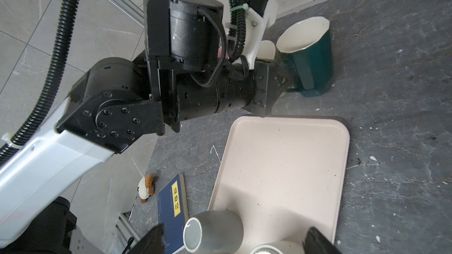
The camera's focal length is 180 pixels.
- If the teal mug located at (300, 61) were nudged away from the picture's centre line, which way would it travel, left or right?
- Right.
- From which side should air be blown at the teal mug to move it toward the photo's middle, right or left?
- Right.
